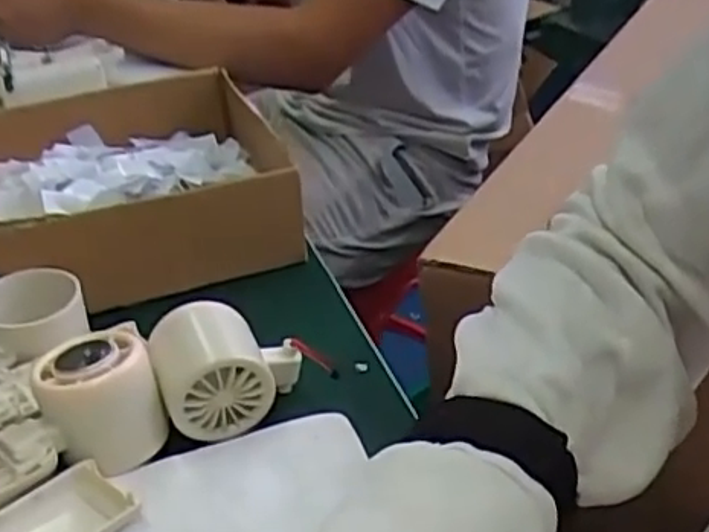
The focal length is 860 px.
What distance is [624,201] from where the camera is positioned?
1.183 feet

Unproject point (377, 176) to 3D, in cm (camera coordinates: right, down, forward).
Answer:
(2.8, -10.8, 105.4)

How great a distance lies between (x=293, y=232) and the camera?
1.881 feet

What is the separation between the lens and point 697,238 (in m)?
0.34

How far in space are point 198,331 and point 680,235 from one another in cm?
23.6

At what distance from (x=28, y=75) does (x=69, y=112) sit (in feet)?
0.16

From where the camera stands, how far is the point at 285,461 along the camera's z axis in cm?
42.2

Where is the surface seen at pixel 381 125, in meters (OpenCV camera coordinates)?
(0.033, -0.164, 1.026)

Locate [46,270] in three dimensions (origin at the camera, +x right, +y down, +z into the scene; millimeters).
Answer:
(-181, 3, 513)

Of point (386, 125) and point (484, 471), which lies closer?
point (484, 471)

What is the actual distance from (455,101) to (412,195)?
0.12m

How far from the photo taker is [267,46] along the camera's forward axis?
2.906ft

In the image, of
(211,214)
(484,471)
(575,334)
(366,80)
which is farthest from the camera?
(366,80)

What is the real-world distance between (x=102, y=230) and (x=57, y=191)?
0.10 m

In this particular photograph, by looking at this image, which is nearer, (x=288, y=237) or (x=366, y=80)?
(x=288, y=237)

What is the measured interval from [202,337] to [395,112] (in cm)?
63.3

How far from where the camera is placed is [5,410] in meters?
0.44

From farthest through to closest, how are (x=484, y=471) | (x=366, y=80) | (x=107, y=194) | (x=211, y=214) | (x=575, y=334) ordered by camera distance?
(x=366, y=80) > (x=107, y=194) > (x=211, y=214) > (x=575, y=334) > (x=484, y=471)

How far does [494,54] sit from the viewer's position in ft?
3.38

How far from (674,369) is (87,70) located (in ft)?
1.83

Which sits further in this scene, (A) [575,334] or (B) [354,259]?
(B) [354,259]

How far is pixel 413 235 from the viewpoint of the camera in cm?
105.9

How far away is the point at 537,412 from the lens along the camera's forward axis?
302mm
